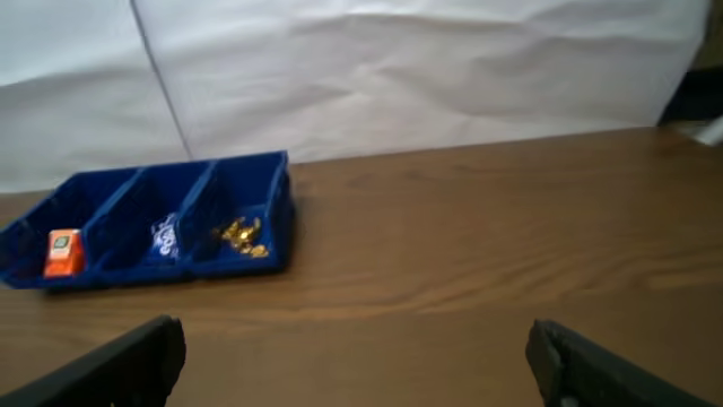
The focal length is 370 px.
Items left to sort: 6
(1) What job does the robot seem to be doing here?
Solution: Sorting small items into compartments
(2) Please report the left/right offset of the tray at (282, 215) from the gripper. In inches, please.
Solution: 3.8 inches left
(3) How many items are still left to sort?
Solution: There are 6 items left to sort.
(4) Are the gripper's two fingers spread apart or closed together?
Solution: The gripper's fingers are spread wide apart.
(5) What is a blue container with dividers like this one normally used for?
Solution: Keeping small items sorted
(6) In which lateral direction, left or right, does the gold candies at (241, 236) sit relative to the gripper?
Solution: Left
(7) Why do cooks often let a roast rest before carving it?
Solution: So it keeps its juices
